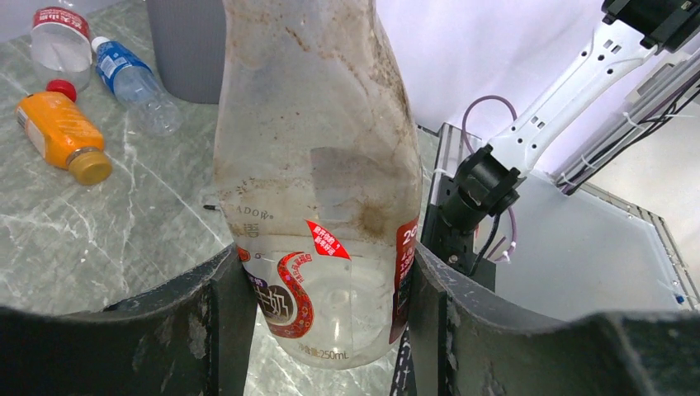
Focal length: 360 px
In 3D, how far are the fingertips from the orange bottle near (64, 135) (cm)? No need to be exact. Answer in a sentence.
The distance from the fingertips to the orange bottle near (64, 135) is 42 cm.
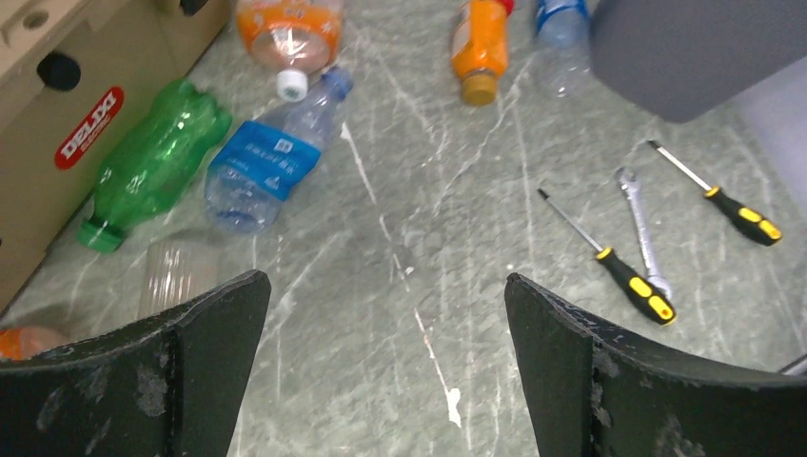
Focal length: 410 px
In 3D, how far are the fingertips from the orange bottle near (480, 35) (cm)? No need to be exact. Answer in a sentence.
The distance from the fingertips to the orange bottle near (480, 35) is 41 cm.
